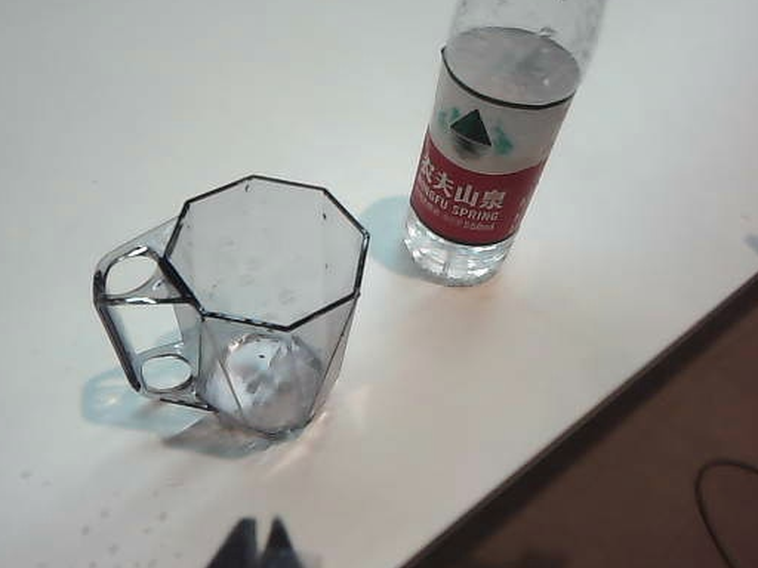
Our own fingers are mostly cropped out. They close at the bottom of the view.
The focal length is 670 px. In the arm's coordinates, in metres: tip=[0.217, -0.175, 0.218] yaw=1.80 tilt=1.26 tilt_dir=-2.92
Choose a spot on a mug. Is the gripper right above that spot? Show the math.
Mug: at (247, 305)
Going straight down, the gripper lands: below the picture
Offset right in the picture ~ -0.024 m
Offset up in the picture ~ 0.172 m
Picture right, in the arm's axes = (cos(yaw), sin(yaw)) = (cos(1.80), sin(1.80)) = (-0.227, 0.974)
Picture up, in the arm's axes = (-sin(yaw), cos(yaw)) = (-0.974, -0.227)
Move = offset right * picture right + offset up * picture up = -0.024 * (-0.227, 0.974) + 0.172 * (-0.974, -0.227) = (-0.162, -0.062) m
Goal = tip + move = (0.217, -0.175) + (-0.162, -0.062) = (0.055, -0.237) m
Distance to move = sqrt((-0.162)**2 + (-0.062)**2) = 0.173 m
Lined up (within 0.02 m)? 0.173 >= 0.02, so no
